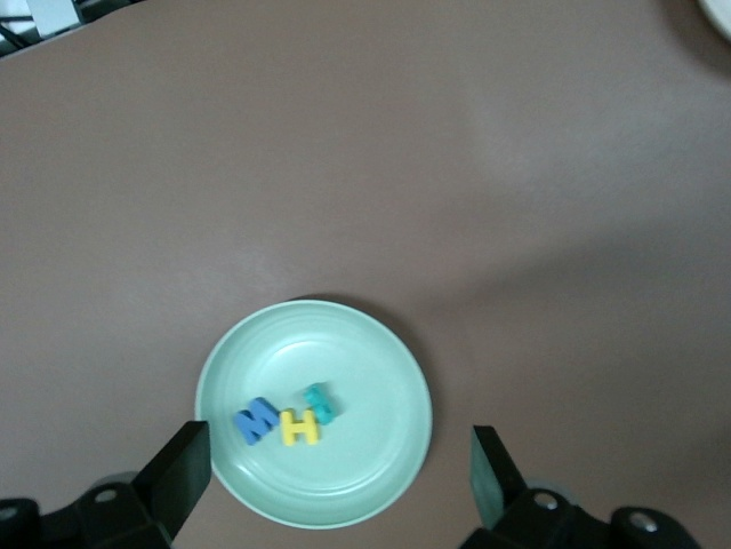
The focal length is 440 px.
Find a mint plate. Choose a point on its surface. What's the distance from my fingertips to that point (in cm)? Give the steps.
Where the fingertips would meet: pixel (341, 447), depth ~ 16.4 cm
Mint plate: pixel (354, 458), depth ~ 39.1 cm
Ahead = object depth - fingertip depth = 39.1 - 16.4 = 22.7 cm
Right of the fingertips ~ -0.2 cm
Down from the fingertips ~ 9.6 cm
Total distance = sqrt(ahead**2 + right**2 + down**2) = sqrt(22.7**2 + (-0.2)**2 + 9.6**2) = 24.6 cm
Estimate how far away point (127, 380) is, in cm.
41.0
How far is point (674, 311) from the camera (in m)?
0.372
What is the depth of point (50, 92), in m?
0.395
